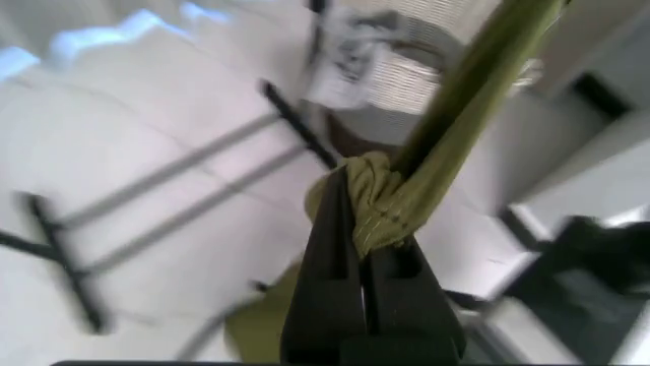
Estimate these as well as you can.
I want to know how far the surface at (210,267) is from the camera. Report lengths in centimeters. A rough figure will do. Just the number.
84
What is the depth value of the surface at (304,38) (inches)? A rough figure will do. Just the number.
49
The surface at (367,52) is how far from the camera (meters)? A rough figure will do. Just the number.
0.62
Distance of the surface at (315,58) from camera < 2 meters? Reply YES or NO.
YES
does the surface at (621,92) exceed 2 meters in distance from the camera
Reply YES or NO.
NO
